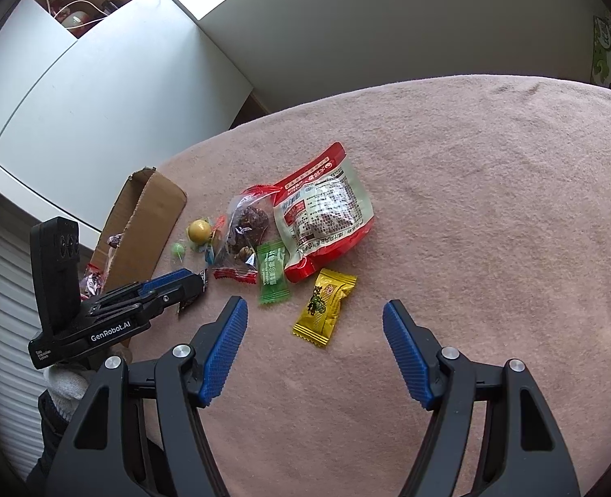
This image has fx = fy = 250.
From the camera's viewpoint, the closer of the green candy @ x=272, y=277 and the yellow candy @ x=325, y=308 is the yellow candy.
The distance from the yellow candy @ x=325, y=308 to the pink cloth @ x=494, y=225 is 114 mm.
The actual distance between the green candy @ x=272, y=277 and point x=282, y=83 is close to 728 mm.
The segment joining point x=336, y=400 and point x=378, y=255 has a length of 92 mm.
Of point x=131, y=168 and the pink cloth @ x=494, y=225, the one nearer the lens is the pink cloth @ x=494, y=225.
